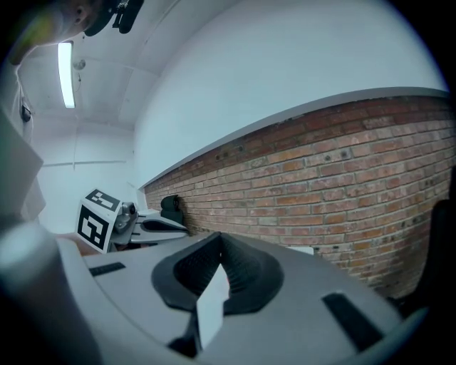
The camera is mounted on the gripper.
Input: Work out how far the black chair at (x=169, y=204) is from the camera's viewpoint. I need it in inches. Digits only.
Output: 39.1
